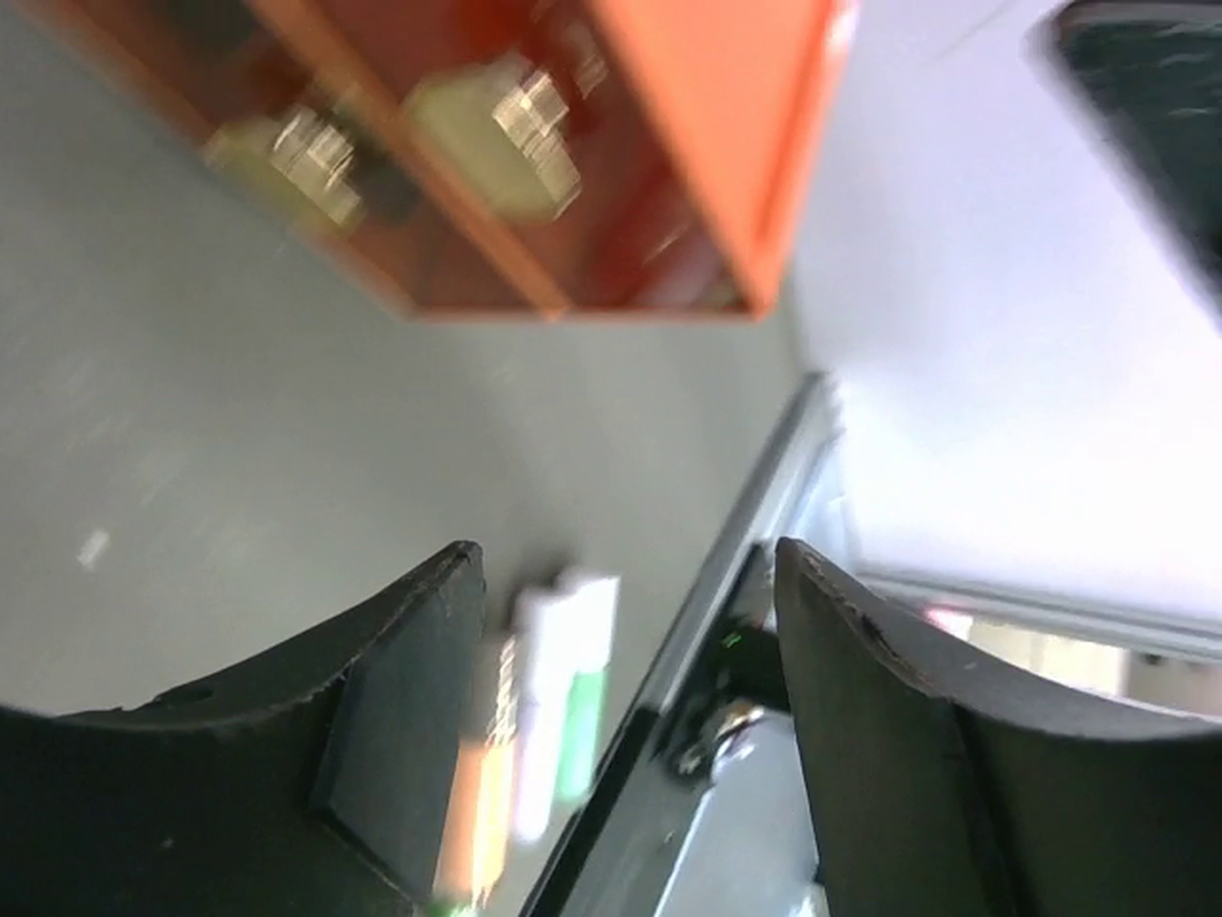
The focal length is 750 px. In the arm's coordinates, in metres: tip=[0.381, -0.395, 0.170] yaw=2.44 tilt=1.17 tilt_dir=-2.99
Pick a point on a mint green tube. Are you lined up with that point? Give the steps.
Mint green tube: at (579, 749)
Going straight down, the gripper lands at: (222, 494)
Offset right in the image ≈ 0.163 m
Offset up in the image ≈ -0.149 m
Image right, in the arm's axes = (cos(yaw), sin(yaw)) = (cos(2.44), sin(2.44)) = (-0.764, 0.645)
Image up, in the arm's axes = (-sin(yaw), cos(yaw)) = (-0.645, -0.764)
Move = offset right × image right + offset up × image up = 0.163 × (-0.764, 0.645) + (-0.149) × (-0.645, -0.764) = (-0.028, 0.219) m
New position = tip + move = (0.381, -0.395) + (-0.028, 0.219) = (0.353, -0.176) m
Distance to move = √((-0.028)² + 0.219²) = 0.221 m
Lined up (within 0.02 m)? 0.221 ≥ 0.02, so no
